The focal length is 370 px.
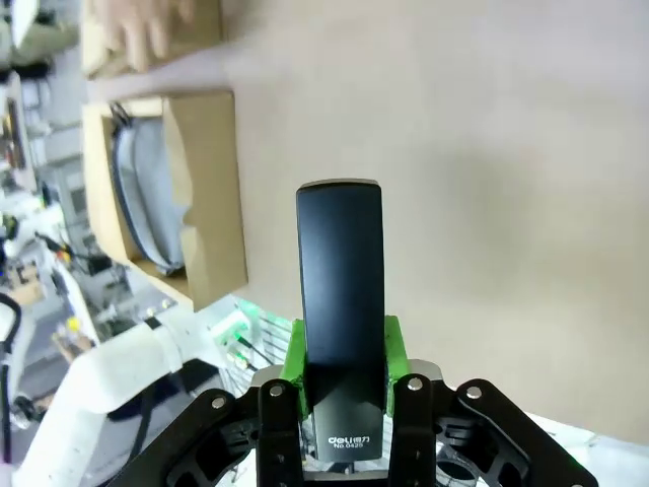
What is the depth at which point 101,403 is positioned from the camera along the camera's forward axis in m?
0.523

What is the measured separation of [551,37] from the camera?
6.91 inches

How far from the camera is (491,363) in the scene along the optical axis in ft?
0.964

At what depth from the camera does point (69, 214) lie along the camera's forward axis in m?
1.677

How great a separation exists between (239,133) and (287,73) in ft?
0.313

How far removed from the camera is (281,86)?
32.2 centimetres

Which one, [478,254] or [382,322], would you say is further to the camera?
[478,254]

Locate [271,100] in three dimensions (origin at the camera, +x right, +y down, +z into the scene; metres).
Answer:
(-0.052, -0.144, 0.337)

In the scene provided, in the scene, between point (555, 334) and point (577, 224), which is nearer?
point (577, 224)

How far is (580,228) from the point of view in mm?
211

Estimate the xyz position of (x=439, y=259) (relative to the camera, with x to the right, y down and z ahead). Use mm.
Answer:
(93, 7, 291)

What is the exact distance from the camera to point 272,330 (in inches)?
28.71

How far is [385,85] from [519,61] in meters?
0.104

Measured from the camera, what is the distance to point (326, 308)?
11.8cm

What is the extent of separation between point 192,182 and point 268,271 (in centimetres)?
14.2

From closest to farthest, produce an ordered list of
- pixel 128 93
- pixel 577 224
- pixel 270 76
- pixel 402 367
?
pixel 402 367, pixel 577 224, pixel 270 76, pixel 128 93

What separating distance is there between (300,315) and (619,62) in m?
0.395

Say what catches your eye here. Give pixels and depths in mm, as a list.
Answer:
- black stapler (340, 275): 117 mm
